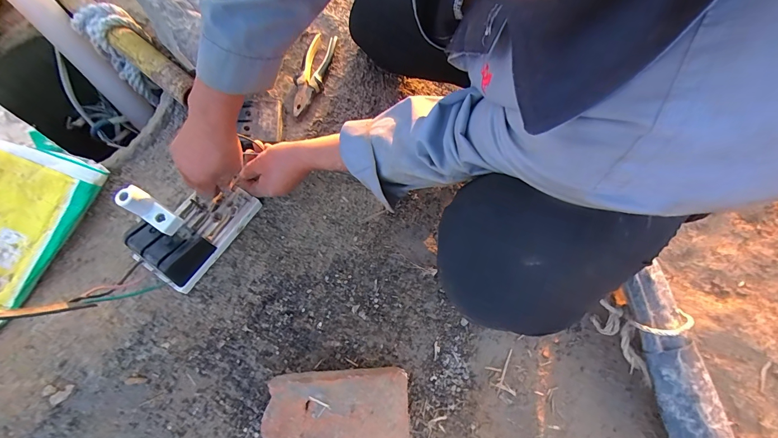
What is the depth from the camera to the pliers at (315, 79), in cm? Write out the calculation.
Edges: (321, 34), (296, 118)
Real size across the line of sight ≈ 16.3 cm
Size in pixels = √((321 − 296)² + (118 − 34)²) = 88 px
Focal length ≈ 340 px
Distance = focal length × real size ÷ size in pixels = 340 × 16.3 ÷ 88 = 63.0 cm
